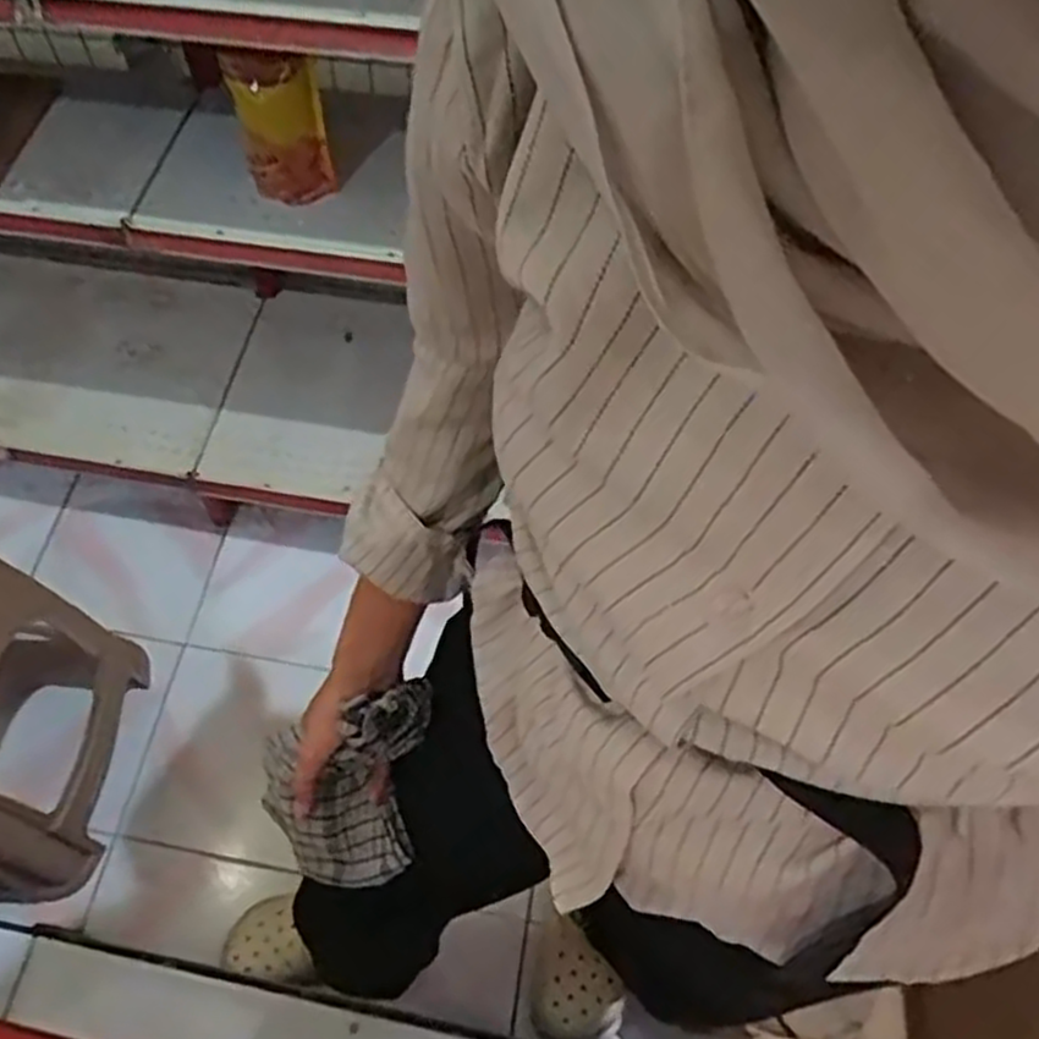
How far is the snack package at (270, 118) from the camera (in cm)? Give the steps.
Endpoints: (258, 50), (301, 205)
Real span ≈ 18.8 cm
Span in pixels = √((301 - 258)² + (205 - 50)²) = 161 px
Focal length ≈ 890 px
Depth = focal length · real span / span in pixels = 890 · 18.8 / 161 = 103.9 cm
